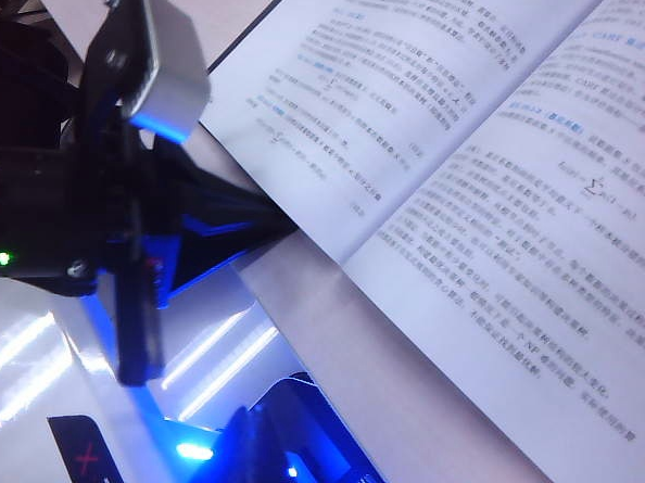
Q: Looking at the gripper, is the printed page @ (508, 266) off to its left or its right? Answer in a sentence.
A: To grasp the printed page @ (508, 266), the jaws have to slide right.
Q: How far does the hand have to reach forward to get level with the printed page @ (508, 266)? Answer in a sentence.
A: Projected onto the approach axis, the distance from the fingertips to the printed page @ (508, 266) comes to 10.6 centimeters.
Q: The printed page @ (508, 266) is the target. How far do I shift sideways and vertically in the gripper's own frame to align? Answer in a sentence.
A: In the gripper's own frame, pointing the fingers straight at the printed page @ (508, 266) calls for a shift of 9.2 centimeters to the right and 4.3 centimeters down.
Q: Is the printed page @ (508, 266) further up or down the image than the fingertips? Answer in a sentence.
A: In the image, the printed page @ (508, 266) appears further up.
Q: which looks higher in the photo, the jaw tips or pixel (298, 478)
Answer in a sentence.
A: In the photo, the jaw tips appear higher than pixel (298, 478).
